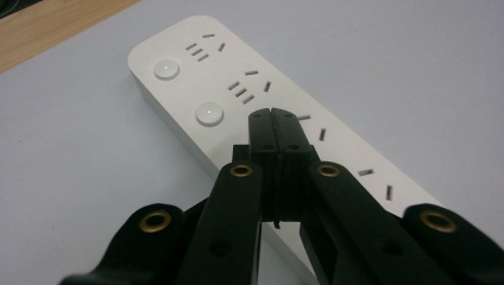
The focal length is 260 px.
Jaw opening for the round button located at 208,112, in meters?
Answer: roughly 0.014 meters
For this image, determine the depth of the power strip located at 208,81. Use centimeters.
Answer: roughly 15.4 centimeters
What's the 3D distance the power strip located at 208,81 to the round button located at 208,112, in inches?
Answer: roughly 0.9 inches
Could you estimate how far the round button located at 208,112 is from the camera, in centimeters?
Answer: roughly 14.1 centimeters
